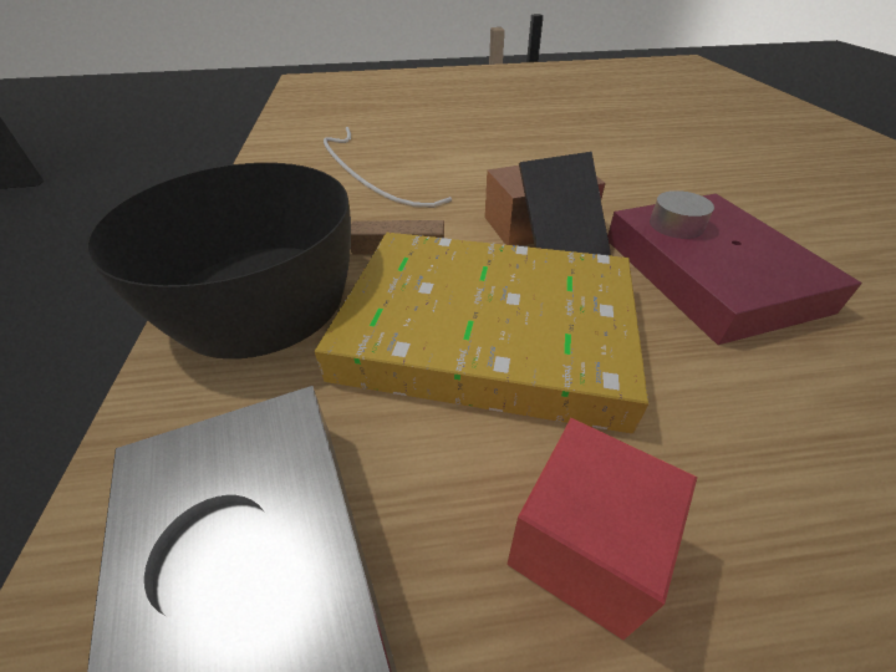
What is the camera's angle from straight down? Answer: 46°.
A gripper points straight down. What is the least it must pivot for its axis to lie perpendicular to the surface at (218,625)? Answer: 0°.
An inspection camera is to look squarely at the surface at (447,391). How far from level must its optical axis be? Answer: 0°.
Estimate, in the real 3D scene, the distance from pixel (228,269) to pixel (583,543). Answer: 28.4 cm.
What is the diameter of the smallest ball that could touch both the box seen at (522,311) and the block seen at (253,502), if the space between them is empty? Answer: 2.8 cm.
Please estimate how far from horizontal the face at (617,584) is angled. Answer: 89°.
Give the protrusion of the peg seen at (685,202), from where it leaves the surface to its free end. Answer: 1.7 cm.
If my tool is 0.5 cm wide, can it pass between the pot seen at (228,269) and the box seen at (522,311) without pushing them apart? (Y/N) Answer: Y.
